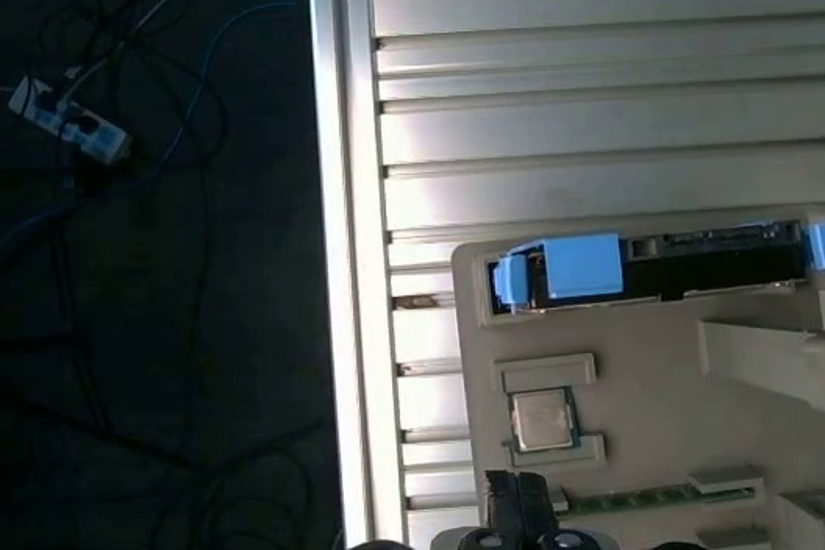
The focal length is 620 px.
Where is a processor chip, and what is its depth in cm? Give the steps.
Pixel: (541, 413)
Opposite edges: (512, 423), (573, 416)
Span in pixels = sqrt((573 - 512)^2 + (423 - 416)^2) = 61 px
Actual span ≈ 3.5 cm
Depth = focal length * actual span / span in pixels = 620 * 3.5 / 61 = 35.6 cm
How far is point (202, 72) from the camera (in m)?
1.195
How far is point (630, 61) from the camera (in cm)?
38.1
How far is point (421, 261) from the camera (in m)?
0.374
